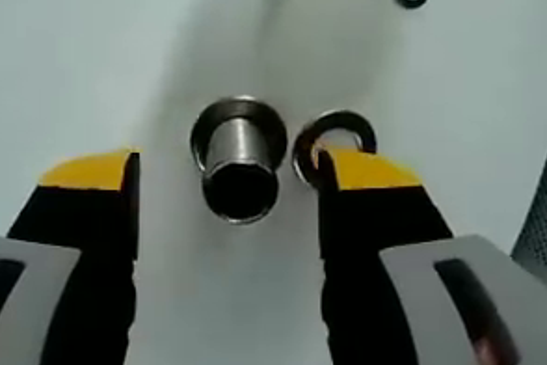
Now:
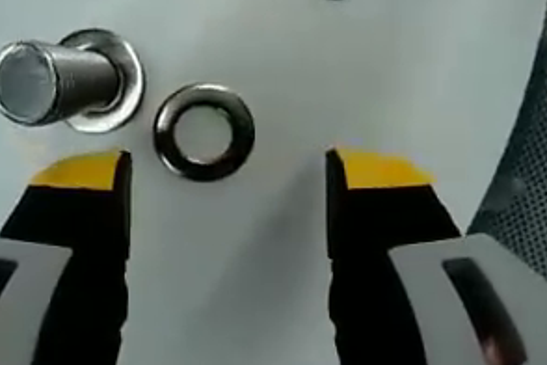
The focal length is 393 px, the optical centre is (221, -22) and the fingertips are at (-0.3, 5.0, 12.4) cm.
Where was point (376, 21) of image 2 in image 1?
[452, 19]
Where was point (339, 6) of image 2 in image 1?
[421, 13]
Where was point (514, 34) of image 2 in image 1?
out of view
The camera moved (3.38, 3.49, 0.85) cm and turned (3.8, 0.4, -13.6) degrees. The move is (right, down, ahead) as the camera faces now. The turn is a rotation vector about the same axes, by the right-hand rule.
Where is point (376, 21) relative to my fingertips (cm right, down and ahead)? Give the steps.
Same point in image 1: (452, 19)
Lens distortion: too large to triangulate
Depth ~ 14.8 cm
Right of the camera ~ 6.2 cm
Down from the camera ~ 1.7 cm
Offset = (right, down, depth) - fingertips = (6.2, 1.7, 14.8) - (-0.3, 5.0, 12.4) = (6.5, -3.3, 2.4) cm
Is that point where the fingertips would close? no
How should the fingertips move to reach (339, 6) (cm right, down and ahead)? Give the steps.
Same point in image 1: (421, 13)
Lens distortion: too large to triangulate
Depth ~ 14.8 cm
Right of the camera ~ 4.6 cm
Down from the camera ~ 1.1 cm
Offset = (right, down, depth) - fingertips = (4.6, 1.1, 14.8) - (-0.3, 5.0, 12.4) = (4.9, -3.9, 2.4) cm
Is that point where the fingertips would close? no
